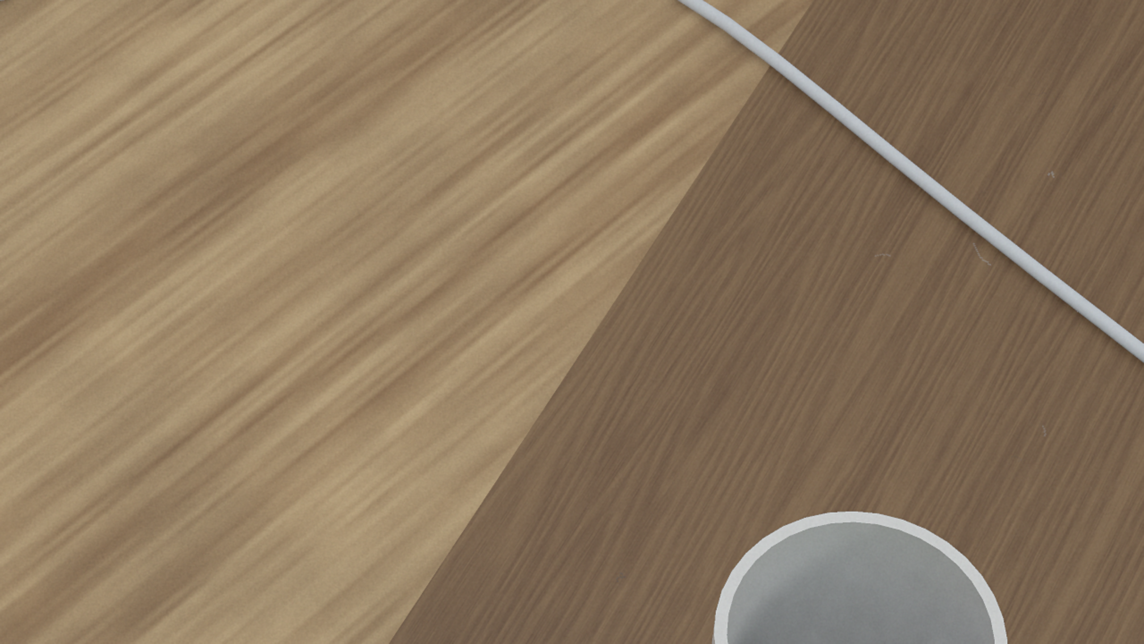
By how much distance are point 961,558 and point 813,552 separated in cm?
3.8

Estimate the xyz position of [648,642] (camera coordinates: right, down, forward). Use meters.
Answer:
(0.022, 0.090, 0.742)

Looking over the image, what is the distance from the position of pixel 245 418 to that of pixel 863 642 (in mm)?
204

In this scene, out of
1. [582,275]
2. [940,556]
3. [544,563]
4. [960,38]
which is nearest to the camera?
[940,556]

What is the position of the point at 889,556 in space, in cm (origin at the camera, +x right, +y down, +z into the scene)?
(7.9, 5.8, 65.5)

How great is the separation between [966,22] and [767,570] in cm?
29.1

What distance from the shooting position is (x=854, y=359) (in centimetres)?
79.9

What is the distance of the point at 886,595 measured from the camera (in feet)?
2.199

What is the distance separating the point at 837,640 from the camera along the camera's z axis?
69.5 centimetres

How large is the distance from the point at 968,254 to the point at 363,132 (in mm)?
196

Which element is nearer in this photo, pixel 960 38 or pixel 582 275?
pixel 582 275

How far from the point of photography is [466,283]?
0.813m

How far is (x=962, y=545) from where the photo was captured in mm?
762

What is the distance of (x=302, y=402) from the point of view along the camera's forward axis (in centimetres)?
78.7

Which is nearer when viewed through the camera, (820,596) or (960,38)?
(820,596)

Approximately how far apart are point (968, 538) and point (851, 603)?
3.78 inches

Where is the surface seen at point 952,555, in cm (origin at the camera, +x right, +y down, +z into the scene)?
(9.2, 5.7, 64.0)

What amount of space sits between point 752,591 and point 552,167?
0.227 m

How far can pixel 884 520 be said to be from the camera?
64.6 centimetres

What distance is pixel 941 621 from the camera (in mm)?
662

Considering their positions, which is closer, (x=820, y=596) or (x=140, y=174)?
(x=820, y=596)

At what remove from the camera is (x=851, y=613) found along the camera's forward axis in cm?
68.2

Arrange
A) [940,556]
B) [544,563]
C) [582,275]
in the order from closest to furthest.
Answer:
[940,556] < [544,563] < [582,275]
